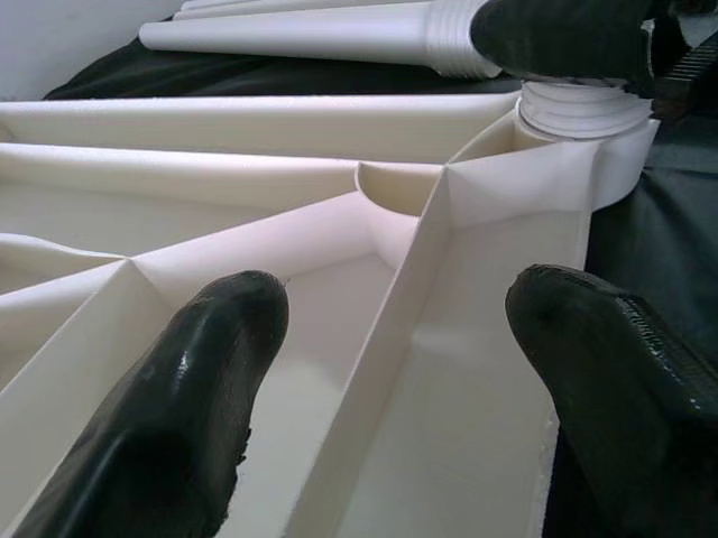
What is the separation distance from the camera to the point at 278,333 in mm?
94

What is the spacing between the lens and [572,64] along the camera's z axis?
149mm

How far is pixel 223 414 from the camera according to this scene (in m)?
0.067

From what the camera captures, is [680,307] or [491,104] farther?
[491,104]

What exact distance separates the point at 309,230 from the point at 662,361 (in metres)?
0.145

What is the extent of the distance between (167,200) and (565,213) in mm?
214

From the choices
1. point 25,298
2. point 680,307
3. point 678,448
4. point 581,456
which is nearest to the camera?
point 678,448

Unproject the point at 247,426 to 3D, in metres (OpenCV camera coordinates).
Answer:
(-0.021, 0.028, 0.079)

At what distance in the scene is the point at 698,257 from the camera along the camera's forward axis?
17.5 cm

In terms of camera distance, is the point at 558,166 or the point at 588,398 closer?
the point at 588,398

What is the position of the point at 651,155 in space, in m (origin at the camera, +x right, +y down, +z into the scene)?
(0.134, -0.053, 0.218)

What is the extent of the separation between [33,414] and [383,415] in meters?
0.128

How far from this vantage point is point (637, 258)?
7.15 inches

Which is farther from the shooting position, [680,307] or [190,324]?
[680,307]

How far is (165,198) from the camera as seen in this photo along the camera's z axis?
0.885 feet

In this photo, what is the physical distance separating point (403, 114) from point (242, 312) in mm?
169

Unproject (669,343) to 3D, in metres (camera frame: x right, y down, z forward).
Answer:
(0.042, 0.011, 0.063)

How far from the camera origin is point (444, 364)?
14.8 cm

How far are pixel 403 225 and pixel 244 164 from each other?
0.098 m

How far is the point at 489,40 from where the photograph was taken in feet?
0.537

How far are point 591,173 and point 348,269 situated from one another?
4.04 inches

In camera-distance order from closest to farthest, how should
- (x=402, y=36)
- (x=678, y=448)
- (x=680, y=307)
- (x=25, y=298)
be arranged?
1. (x=678, y=448)
2. (x=680, y=307)
3. (x=25, y=298)
4. (x=402, y=36)

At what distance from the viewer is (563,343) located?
0.080 m
